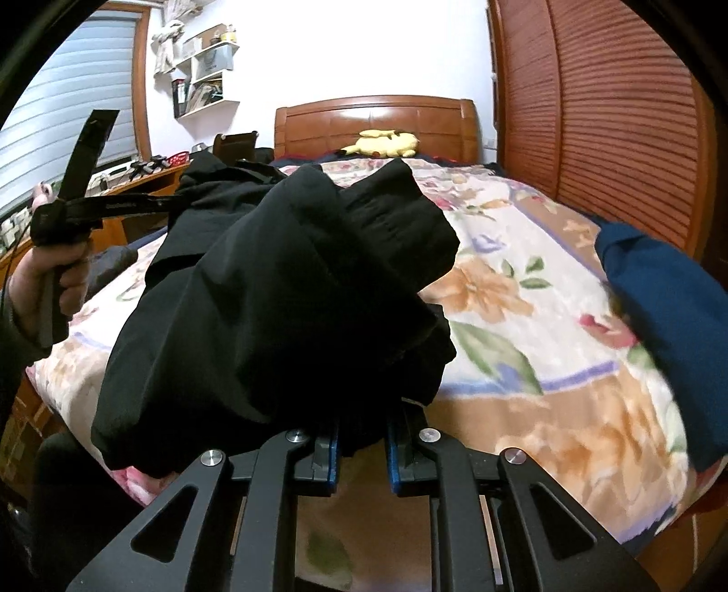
Question: From where this photo was taken, how far away is the spot at pixel 557,223 in inches? A rough figure will do.
Answer: 19

Question: Does the spot at pixel 499,303 fall at a range of less than 5 inches from the camera? (yes/no)
Answer: No

Question: Checking: how far is the spot at pixel 499,303 from the spot at pixel 483,136 in inches? A rough figure will do.
Answer: 75

